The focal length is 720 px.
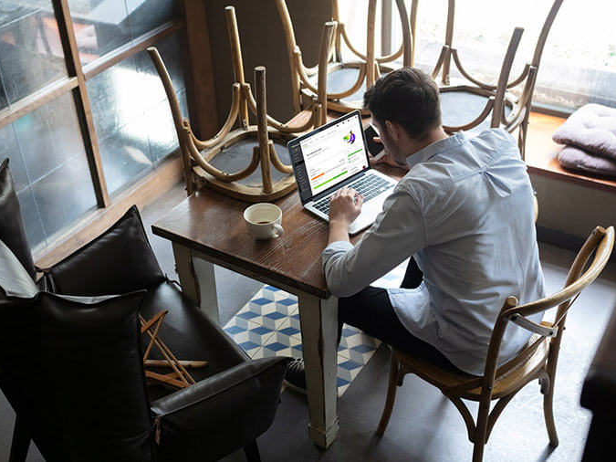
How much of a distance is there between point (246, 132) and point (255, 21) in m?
1.26

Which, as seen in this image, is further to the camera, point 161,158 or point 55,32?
point 161,158

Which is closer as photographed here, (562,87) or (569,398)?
(569,398)

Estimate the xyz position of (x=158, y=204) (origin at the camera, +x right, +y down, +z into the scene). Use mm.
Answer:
(-787, -141, 3772)

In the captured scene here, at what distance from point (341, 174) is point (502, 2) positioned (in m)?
1.62

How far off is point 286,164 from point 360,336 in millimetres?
816

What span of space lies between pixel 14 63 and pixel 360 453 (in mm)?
1990

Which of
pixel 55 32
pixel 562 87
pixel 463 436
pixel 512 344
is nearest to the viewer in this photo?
pixel 512 344

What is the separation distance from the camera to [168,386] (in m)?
2.05

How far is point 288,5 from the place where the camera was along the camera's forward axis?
3525 millimetres

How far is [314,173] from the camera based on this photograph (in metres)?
2.30

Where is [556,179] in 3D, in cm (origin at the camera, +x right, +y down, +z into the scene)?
(110, -23, 326)

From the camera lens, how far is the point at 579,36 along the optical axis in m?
3.39

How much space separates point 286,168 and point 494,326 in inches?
33.9

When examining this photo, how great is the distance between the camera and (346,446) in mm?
2418

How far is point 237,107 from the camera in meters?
2.53

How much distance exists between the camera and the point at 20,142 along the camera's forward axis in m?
2.95

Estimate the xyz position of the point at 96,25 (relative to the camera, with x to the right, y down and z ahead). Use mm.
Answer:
(-950, -924, 3208)

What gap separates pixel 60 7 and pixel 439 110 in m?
1.80

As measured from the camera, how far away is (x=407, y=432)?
97.1 inches

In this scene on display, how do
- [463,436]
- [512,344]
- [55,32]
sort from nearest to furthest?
1. [512,344]
2. [463,436]
3. [55,32]

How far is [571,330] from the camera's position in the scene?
288 cm

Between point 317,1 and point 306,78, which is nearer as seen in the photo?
point 306,78
